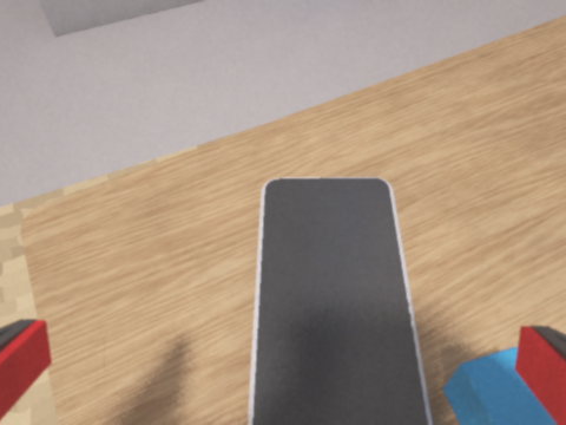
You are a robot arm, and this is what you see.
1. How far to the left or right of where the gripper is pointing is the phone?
right: 2.1 centimeters
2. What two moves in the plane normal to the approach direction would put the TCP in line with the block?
right: 7.5 centimeters, down: 5.1 centimeters
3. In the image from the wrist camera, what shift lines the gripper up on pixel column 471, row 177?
right: 10.6 centimeters, up: 0.4 centimeters
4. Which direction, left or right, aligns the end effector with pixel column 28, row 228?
left
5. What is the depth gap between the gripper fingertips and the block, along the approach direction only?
about 5.6 centimeters
